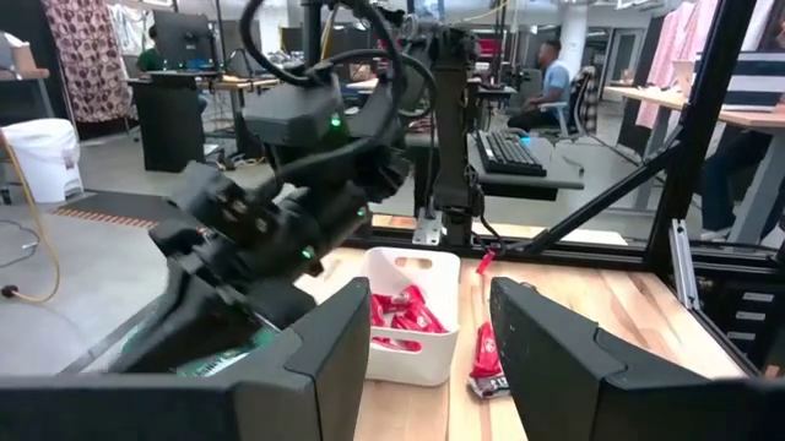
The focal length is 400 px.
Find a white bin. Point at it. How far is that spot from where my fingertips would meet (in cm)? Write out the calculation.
Where the fingertips would meet: pixel (432, 293), depth ≈ 11.0 cm
White bin: pixel (42, 139), depth ≈ 311.5 cm
Ahead = object depth − fingertip depth = 311.5 − 11.0 = 300.5 cm
Right of the fingertips ≈ -281.2 cm
Down from the fingertips ≈ -69.4 cm
Total distance = √(ahead² + right² + down²) = √(300.5² + (-281.2)² + (-69.4)²) = 417.4 cm
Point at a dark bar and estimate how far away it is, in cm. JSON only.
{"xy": [718, 79], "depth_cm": 57.6}
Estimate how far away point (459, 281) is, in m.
0.676
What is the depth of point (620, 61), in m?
4.293
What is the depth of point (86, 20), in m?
4.842
